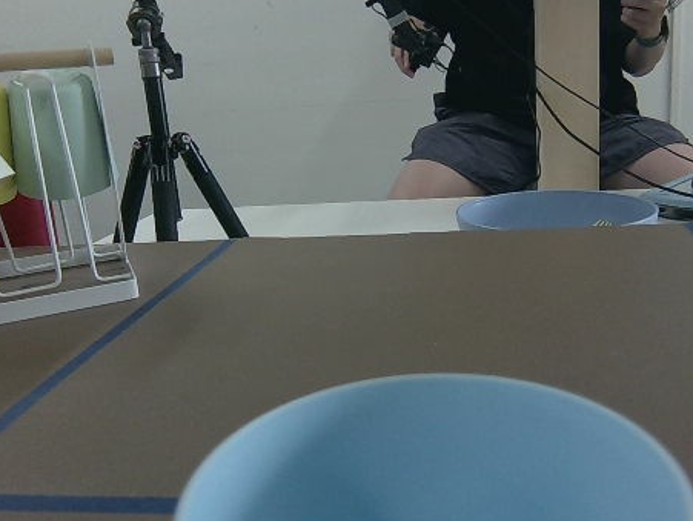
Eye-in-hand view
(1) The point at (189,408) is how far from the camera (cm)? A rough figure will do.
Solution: Depth: 34 centimeters.
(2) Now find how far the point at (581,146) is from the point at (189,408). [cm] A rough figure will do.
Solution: Around 97 centimeters.
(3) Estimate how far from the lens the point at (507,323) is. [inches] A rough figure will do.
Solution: The camera is 16 inches from the point at (507,323).
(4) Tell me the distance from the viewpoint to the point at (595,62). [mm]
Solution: Looks like 1129 millimeters.
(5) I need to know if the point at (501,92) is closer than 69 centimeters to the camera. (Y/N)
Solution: N
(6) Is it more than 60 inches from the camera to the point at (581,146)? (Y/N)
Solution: N
